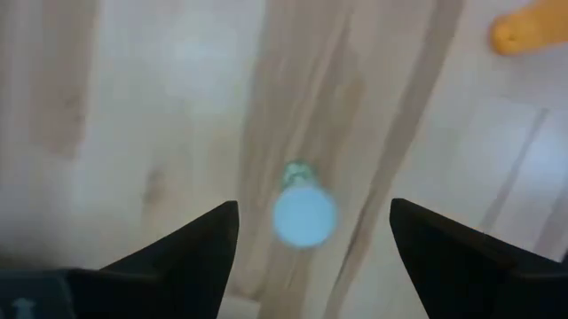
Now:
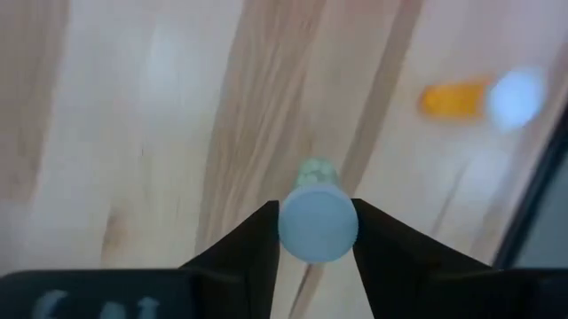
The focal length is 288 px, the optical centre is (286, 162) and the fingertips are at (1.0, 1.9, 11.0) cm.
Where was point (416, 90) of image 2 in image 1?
[485, 23]
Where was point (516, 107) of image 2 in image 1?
out of view
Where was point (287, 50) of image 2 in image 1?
out of view
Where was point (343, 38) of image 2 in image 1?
out of view
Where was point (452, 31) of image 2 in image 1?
out of view
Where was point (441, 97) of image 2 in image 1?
[517, 26]
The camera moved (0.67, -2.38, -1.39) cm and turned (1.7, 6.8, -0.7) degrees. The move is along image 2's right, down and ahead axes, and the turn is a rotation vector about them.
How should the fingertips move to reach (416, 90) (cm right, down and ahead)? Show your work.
Match in image 1: (485, 23)
Lens distortion: small
Corrected for the turn = (485, 23) rotated by (-1.7, -6.8, 0.7) degrees = (437, 45)
Parallax in y = 45 − 90 = -45 px
Pixels from centre = 45 − 162 = -117 px
Depth = (focal length × move down − pixels from centre × move ahead) / parallax = (288 × (-2.38) − (-117) × (-1.39)) / (-45) = (-685.44 − 162.63) / (-45) = -848.07 / (-45) = 18.8 cm
Right of the camera = (x − centre x) × depth / focal length = (416 − 286) × 18.8 / 288 = 8.5 cm
Down from the camera = (y − centre y) × depth / focal length = (90 − 162) × 18.8 / 288 = -4.7 cm
From the fingertips = (right, down, depth) − fingertips = (8.5, -4.7, 18.8) − (1.0, 1.9, 11.0) = (7.5, -6.6, 7.8) cm
If I closed now, would that point be between the fingertips? no
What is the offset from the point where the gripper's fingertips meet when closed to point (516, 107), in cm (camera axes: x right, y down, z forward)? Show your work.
Match in image 1: out of view, so can't triangulate
Depth by eye ≈ 13.6 cm
Right of the camera = (x − centre x) × depth / focal length = (516 − 286) × 13.6 / 288 = 10.9 cm
Down from the camera = (y − centre y) × depth / focal length = (107 − 162) × 13.6 / 288 = -2.6 cm
From the fingertips = (right, down, depth) − fingertips = (10.9, -2.6, 13.6) − (1.0, 1.9, 11.0) = (9.9, -4.5, 2.6) cm
If I closed now, would that point be between the fingertips? no
